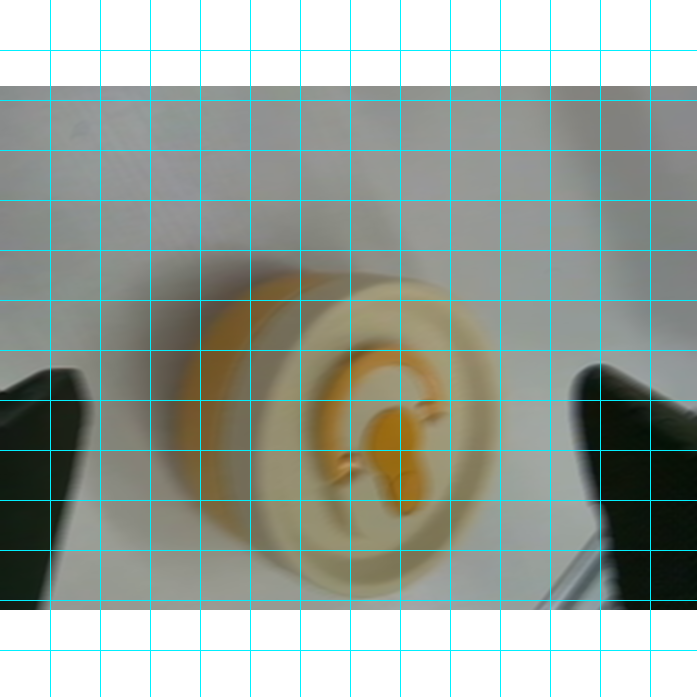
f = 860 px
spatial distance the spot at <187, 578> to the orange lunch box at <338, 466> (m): 0.088
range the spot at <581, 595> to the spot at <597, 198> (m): 0.225
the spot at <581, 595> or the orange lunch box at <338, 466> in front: orange lunch box at <338, 466>
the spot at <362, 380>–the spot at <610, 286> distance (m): 0.240
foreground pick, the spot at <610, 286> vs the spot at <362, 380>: spot at <362, 380>
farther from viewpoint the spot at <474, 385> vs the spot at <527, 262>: spot at <527, 262>
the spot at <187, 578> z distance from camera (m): 0.339
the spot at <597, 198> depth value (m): 0.470
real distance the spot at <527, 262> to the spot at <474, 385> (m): 0.125
